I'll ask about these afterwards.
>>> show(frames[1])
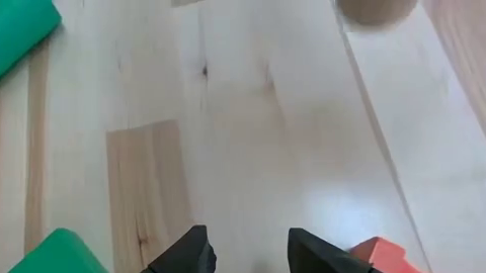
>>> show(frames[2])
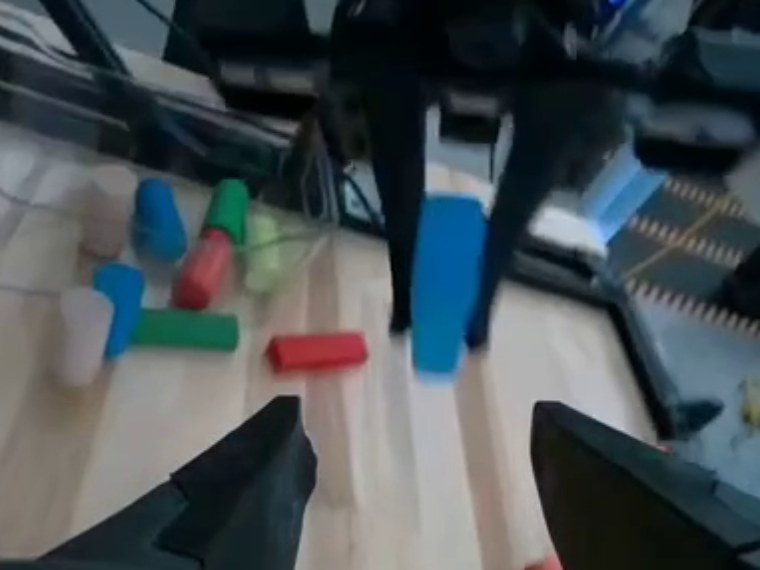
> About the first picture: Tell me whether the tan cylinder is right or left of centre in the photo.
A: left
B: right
B
